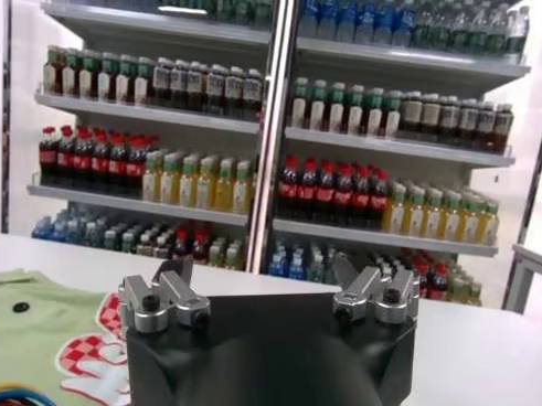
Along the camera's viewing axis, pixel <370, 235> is 4.6 feet out.
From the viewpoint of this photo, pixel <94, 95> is 4.8 feet away.
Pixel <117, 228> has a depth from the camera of 5.1 feet.
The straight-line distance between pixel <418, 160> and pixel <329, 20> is 2.4 feet.
